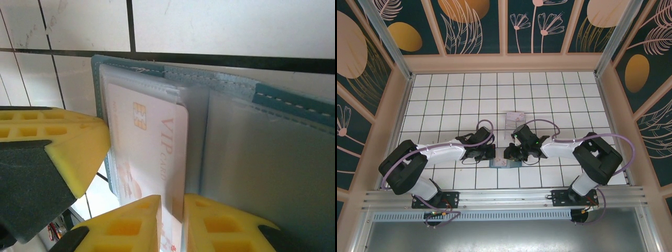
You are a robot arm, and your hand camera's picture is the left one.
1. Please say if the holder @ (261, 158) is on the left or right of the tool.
right
